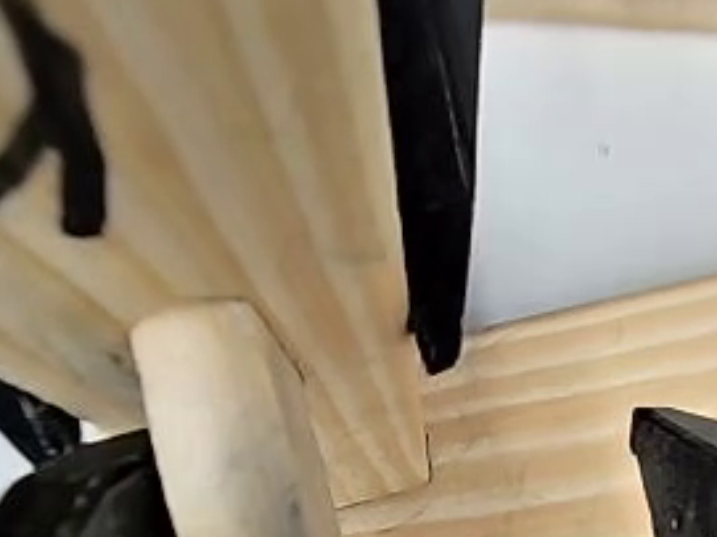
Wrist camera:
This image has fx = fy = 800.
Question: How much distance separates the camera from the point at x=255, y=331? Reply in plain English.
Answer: Its depth is about 7.8 cm.

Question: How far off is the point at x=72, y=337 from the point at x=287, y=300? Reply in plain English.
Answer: Estimated: 2.1 cm.

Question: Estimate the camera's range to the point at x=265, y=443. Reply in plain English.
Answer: Somewhere near 7.4 cm.

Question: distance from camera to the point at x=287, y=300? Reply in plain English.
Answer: 8.4 cm from the camera.

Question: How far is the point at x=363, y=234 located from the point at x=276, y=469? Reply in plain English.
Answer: Around 2.4 cm, point to point.

